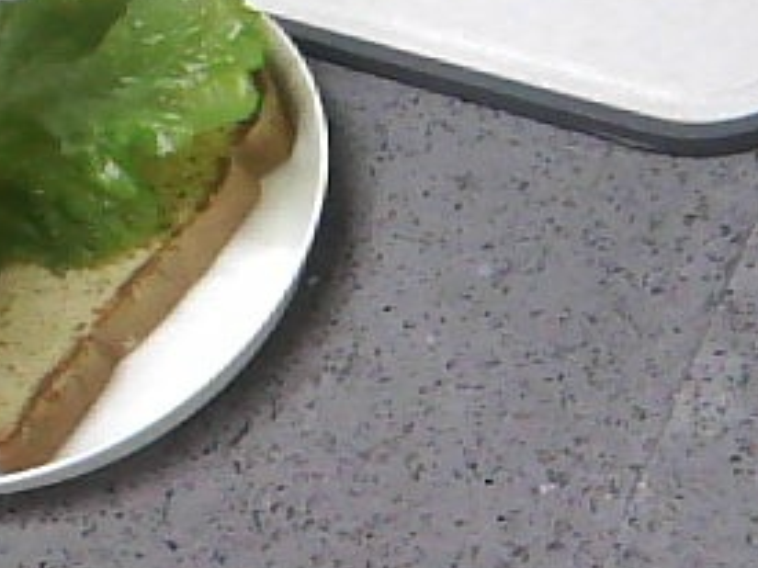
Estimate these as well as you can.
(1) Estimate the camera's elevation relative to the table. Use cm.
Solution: about 30.1 centimetres
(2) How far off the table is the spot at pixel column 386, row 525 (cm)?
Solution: about 0.0 centimetres
